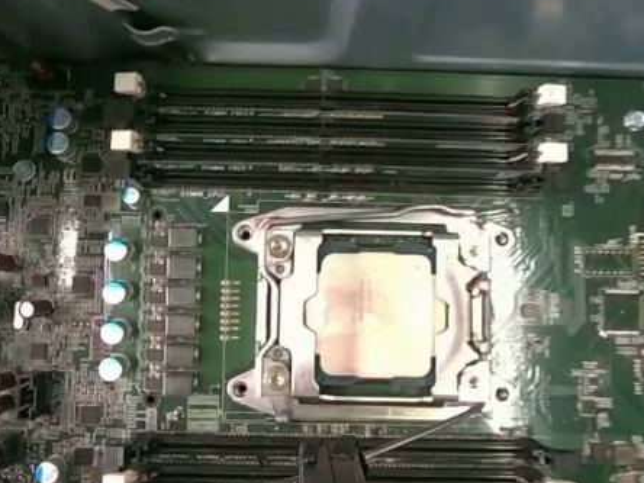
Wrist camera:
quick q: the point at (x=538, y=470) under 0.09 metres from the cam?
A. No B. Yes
A
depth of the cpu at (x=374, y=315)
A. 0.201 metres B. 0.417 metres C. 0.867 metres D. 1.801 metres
A
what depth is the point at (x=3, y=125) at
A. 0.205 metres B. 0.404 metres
A
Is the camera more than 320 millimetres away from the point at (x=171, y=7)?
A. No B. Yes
A
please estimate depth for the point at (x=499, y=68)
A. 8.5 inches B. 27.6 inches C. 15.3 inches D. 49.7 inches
A
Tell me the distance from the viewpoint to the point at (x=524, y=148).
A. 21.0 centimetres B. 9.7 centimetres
A
